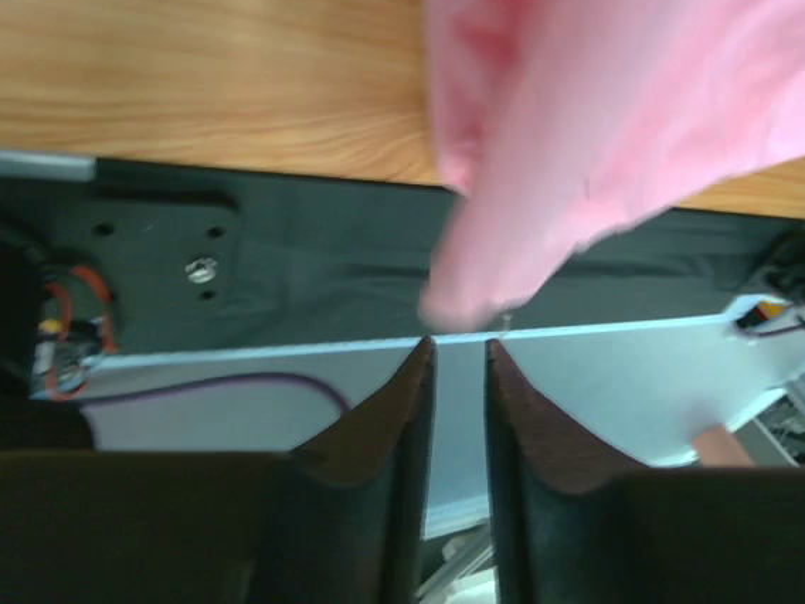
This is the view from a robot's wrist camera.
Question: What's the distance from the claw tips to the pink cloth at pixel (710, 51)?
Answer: about 20.4 cm

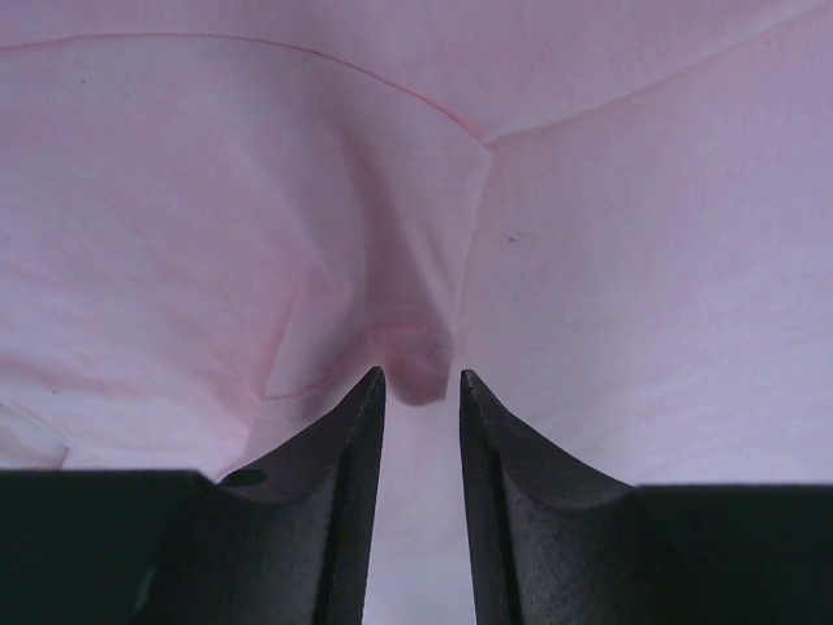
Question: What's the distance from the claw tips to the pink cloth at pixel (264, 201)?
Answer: about 6.7 cm

